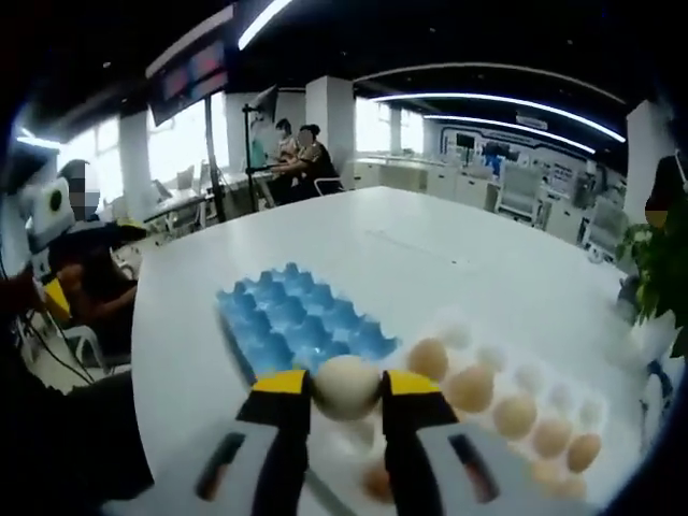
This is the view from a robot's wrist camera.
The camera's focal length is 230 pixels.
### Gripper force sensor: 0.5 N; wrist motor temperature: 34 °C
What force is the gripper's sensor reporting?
0.5 N

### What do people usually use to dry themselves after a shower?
A towel

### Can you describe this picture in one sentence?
A gripper with yellow-tipped jaws holds an egg above a white table with a blue tray and more eggs, in an office where people are sitting in the background.

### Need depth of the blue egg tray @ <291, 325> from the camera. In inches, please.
Around 10.0 inches

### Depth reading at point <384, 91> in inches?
Around 174.0 inches

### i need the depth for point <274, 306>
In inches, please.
Around 10.9 inches

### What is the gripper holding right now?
An egg

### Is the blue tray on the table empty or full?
Empty

